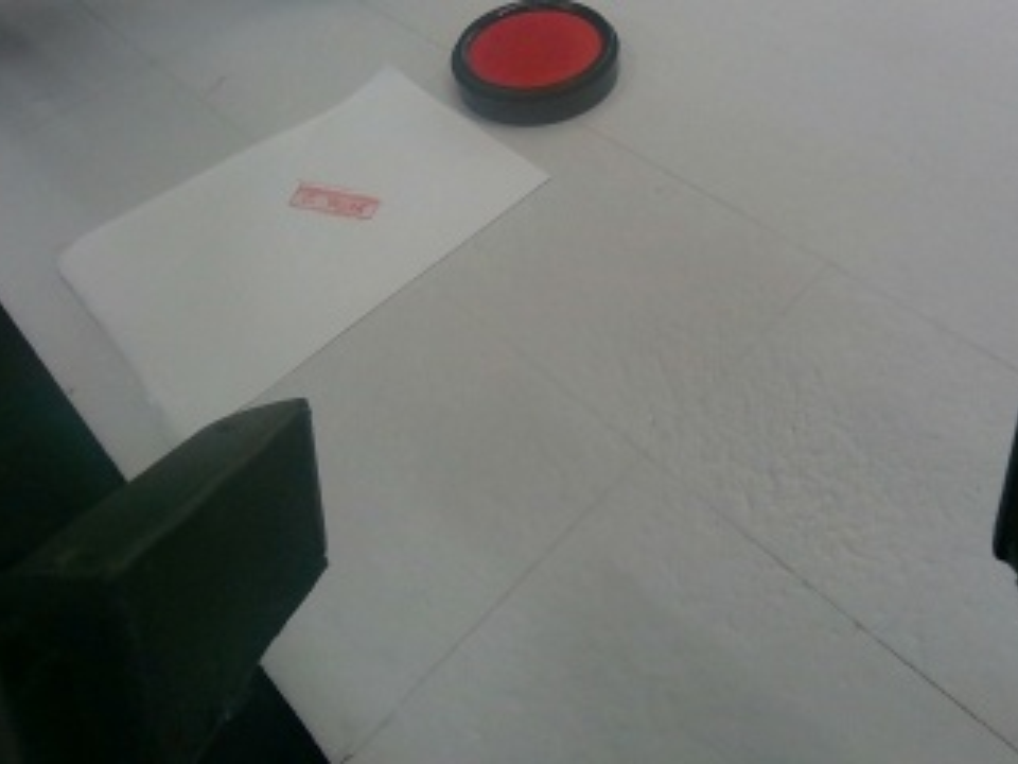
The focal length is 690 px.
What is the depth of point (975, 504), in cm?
18.1
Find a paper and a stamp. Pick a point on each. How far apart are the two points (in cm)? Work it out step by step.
Paper: pixel (230, 275), depth ~ 24.3 cm
Stamp: pixel (316, 198), depth ~ 26.0 cm
Difference in the image plane ~ 3.9 cm
Depth difference = 26.0 - 24.3 = 1.7 cm
Straight-line distance = sqrt(difference in the image plane**2 + depth difference**2) = sqrt(3.9**2 + 1.7**2) = 4.3 cm
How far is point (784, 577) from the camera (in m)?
0.175
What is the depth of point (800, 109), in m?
0.268
